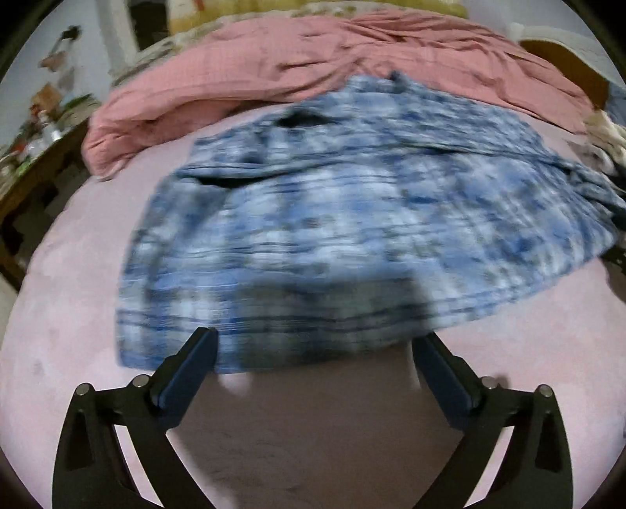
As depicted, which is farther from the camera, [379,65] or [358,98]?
[379,65]

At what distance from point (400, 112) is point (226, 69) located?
326mm

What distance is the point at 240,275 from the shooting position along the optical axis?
0.132 meters

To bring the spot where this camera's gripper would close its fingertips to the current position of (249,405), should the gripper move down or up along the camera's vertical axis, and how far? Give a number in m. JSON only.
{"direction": "down", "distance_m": 0.029}

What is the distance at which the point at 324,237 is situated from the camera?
142 mm

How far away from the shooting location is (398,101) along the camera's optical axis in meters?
0.273

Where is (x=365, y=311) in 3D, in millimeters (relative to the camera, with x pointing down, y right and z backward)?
(23, 26, -110)

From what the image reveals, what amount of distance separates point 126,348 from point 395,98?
0.414m

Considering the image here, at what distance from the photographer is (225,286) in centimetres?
12.8

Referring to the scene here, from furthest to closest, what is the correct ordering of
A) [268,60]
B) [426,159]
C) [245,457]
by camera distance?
[268,60] → [426,159] → [245,457]

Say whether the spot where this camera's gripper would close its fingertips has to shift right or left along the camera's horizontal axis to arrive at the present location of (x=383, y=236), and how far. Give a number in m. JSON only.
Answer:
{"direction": "right", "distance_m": 0.043}

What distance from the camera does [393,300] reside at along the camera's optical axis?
110 mm

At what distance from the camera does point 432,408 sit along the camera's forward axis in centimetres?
7.9

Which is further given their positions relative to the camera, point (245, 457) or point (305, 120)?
point (305, 120)

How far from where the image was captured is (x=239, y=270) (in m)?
0.134

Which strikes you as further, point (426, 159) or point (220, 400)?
point (426, 159)

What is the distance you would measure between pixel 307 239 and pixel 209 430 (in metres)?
0.117

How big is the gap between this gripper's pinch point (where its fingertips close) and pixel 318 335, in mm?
25

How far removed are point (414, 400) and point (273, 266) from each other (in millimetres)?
99

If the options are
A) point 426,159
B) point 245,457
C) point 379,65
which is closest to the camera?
point 245,457

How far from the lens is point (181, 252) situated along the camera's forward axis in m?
0.148

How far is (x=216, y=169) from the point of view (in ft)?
0.572

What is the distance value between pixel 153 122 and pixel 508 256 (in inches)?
23.56

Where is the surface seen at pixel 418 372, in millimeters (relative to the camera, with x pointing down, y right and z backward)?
(49, 48, -91)

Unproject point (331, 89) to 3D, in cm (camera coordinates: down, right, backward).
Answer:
(-36.1, 4.3, -41.2)

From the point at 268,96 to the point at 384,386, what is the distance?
49.5 centimetres

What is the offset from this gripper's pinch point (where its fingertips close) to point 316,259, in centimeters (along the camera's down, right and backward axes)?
(-3.6, 0.3, -0.3)
